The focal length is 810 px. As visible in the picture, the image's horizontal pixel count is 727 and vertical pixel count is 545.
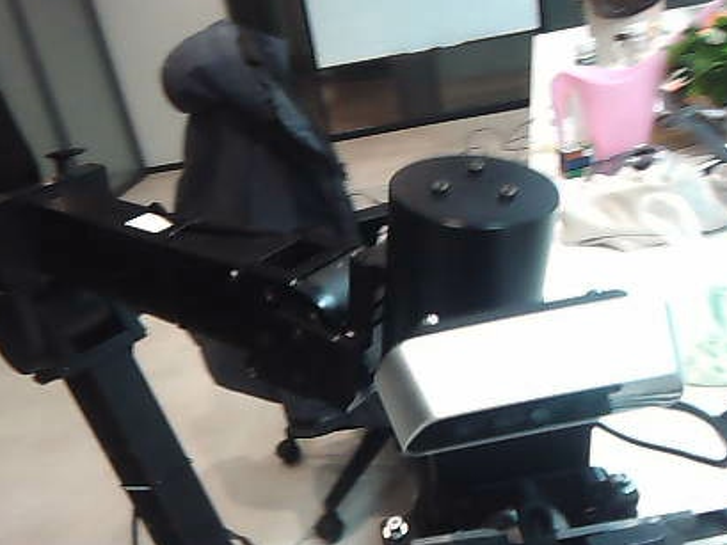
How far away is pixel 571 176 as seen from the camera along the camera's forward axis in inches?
65.90

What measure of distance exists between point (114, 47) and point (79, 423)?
3.112 meters

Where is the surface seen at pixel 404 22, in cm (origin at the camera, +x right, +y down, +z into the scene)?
(20.1, -123.0, 407.4)

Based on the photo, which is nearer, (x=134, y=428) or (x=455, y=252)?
(x=455, y=252)

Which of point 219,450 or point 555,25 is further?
point 555,25

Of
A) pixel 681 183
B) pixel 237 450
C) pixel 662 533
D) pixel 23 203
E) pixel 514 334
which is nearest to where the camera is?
pixel 514 334

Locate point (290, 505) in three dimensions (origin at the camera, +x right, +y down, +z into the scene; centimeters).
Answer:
(-19.6, 62.5, 213.5)

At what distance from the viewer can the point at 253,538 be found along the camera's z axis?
2029 millimetres

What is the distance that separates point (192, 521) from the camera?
1.800 feet

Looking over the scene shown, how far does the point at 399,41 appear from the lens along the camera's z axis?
4120mm

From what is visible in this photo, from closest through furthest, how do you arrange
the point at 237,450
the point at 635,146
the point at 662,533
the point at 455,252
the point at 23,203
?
the point at 662,533 < the point at 455,252 < the point at 23,203 < the point at 635,146 < the point at 237,450

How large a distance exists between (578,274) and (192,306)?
3.178 ft

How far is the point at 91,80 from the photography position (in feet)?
16.750

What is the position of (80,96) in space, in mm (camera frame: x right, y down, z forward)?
(-1711, -1061, 4991)

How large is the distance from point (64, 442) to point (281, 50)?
165.9cm

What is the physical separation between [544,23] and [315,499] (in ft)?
10.017

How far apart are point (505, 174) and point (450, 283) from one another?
0.053 m

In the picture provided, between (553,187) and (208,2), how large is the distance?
5.044 metres

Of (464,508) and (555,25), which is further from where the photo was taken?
(555,25)

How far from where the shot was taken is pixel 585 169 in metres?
1.667

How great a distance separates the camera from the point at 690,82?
59.41 inches

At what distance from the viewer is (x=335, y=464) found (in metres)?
2.258

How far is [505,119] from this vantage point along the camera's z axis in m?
4.956
